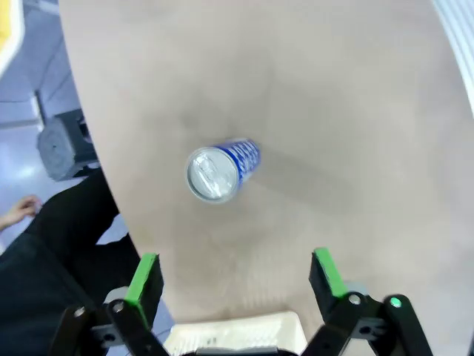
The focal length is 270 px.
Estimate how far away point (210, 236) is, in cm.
41.0
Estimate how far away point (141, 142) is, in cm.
40.2
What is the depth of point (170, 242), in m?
0.431
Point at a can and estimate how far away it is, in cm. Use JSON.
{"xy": [218, 168], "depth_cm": 24.6}
